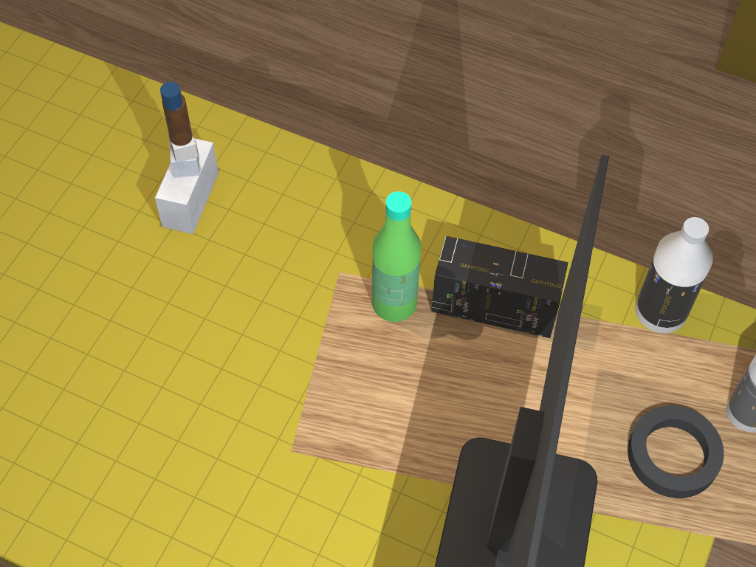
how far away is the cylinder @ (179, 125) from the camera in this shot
5.0 ft
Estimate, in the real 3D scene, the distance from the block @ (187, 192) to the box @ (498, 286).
1.4 ft
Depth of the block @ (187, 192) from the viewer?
5.2 ft
